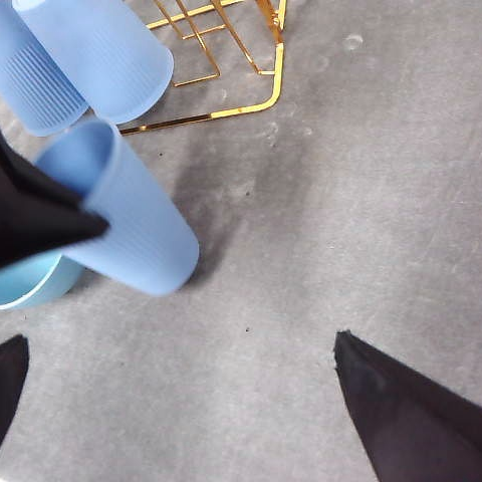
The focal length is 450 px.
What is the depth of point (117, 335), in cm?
35.3
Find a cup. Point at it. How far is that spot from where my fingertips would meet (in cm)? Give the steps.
Where the fingertips would meet: pixel (185, 348), depth ≈ 12.3 cm
Cup: pixel (148, 248), depth ≈ 27.4 cm
Ahead = object depth - fingertip depth = 27.4 - 12.3 = 15.1 cm
Right of the fingertips ≈ -2.1 cm
Down from the fingertips ≈ -2.4 cm
Straight-line distance = sqrt(ahead^2 + right^2 + down^2) = sqrt(15.1^2 + (-2.1)^2 + (-2.4)^2) = 15.4 cm
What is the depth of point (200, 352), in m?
0.315
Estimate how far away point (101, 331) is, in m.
0.362
